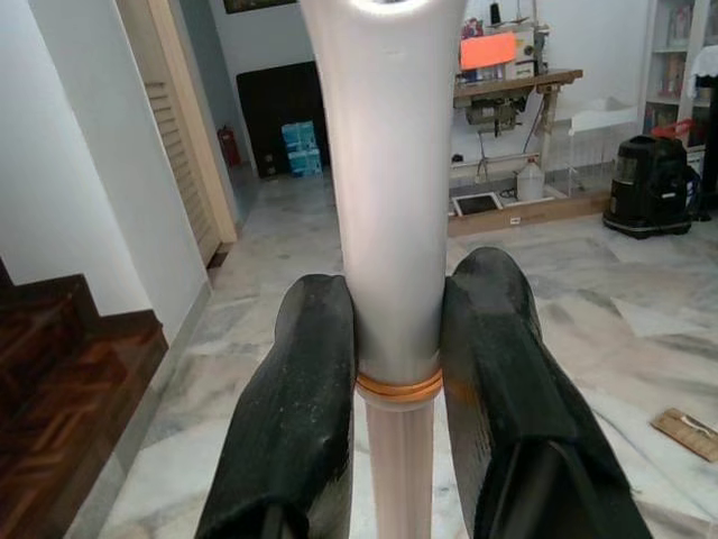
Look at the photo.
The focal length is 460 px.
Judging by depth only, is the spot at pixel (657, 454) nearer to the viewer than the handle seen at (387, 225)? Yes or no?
No
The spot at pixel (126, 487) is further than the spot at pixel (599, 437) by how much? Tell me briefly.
1009 millimeters more distance.
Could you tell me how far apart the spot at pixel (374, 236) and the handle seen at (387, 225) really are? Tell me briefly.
Just about 3 millimeters.
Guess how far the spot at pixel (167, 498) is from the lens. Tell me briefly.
Around 1047 millimeters.
